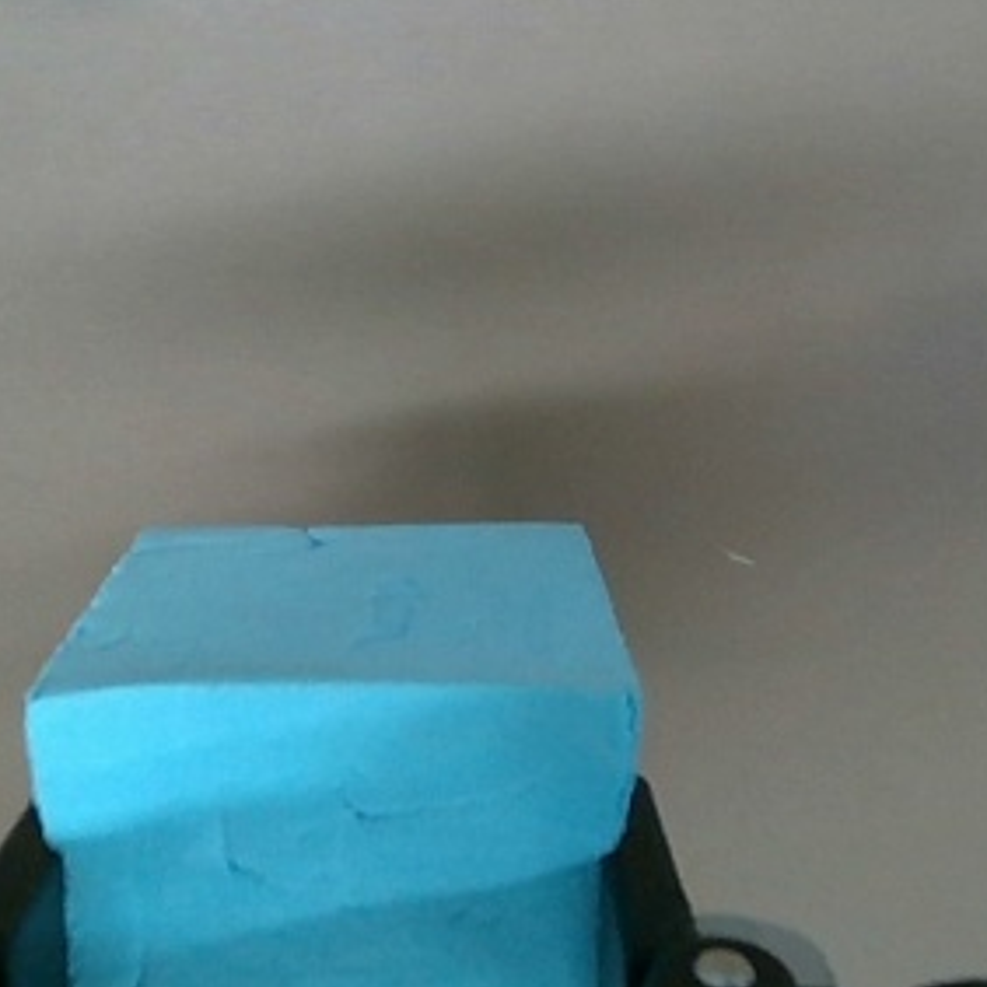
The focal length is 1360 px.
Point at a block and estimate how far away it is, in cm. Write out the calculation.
Position in the image: (337, 754)
Endpoints: (50, 839), (617, 839)
Apparent size = 617 - 50 = 567 px
Actual size: about 5.7 cm
Depth = focal length * actual size / apparent size = 1360 * 5.7 / 567 = 13.7 cm
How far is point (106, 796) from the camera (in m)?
0.133
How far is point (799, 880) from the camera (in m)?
0.349
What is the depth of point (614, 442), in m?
0.321
